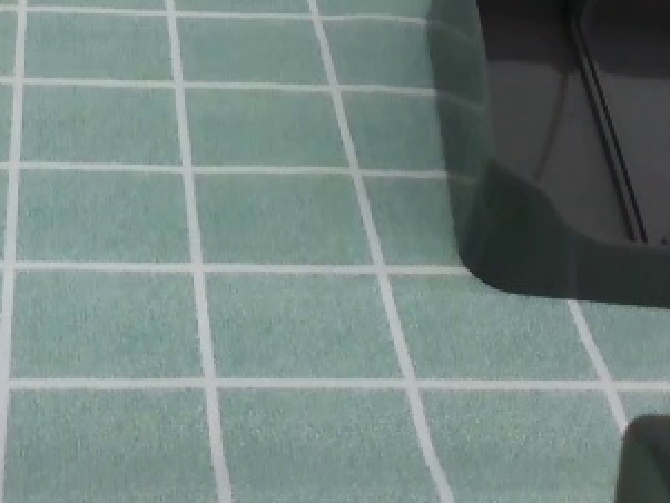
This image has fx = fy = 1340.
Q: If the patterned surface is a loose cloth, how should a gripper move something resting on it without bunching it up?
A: Lift it rather than drag it
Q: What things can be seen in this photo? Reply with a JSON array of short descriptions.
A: ["green surface with white grid lines", "dark object with a rounded corner at the upper right", "dark rounded object at the lower right edge"]
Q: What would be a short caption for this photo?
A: Dark objects on a green checked surface
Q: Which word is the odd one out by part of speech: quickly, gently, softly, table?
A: Table
Q: depth check: the point at (341,479) vs the point at (611,308), which is farther
Tell me briefly.
A: The point at (611,308), I'd say.
Q: What's the depth to the point at (510,319)? Tell me briefly.
A: Close to 14.6 inches.
Q: I want to know how far the point seen at (653,134) is from the camera. Tell me briefly.
A: It's 18.4 inches away.
